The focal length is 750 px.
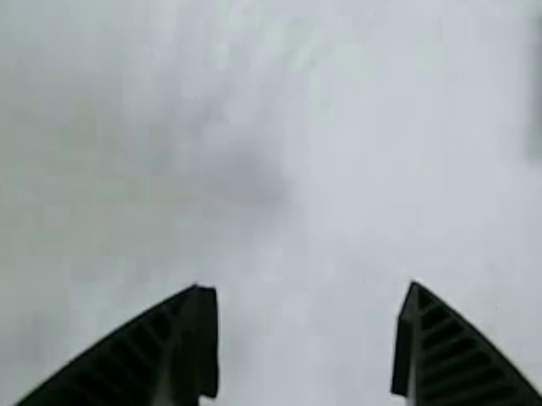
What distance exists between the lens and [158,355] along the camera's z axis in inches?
4.50

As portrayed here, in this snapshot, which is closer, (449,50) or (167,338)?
(167,338)

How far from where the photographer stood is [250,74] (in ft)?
0.56

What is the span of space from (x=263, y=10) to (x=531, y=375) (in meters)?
0.10

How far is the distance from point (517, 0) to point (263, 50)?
63mm

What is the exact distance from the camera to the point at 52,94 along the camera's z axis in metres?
0.17

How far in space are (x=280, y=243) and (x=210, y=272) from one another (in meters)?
0.02

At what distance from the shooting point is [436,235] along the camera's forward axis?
6.74 inches

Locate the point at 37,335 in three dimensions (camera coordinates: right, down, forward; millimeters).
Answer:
(-50, 29, 161)

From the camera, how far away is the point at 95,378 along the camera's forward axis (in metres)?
0.11

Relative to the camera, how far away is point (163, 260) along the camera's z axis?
165mm

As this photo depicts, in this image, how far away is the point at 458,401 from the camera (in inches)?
3.97

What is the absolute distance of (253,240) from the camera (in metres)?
0.17

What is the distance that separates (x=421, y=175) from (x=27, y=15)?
96mm

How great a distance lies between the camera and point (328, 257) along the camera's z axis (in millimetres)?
168

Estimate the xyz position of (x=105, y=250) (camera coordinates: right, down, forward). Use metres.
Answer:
(-0.036, 0.010, 0.164)

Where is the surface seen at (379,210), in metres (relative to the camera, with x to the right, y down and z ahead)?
(0.025, 0.002, 0.170)

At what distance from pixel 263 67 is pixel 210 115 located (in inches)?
0.66

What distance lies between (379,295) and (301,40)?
2.40 inches
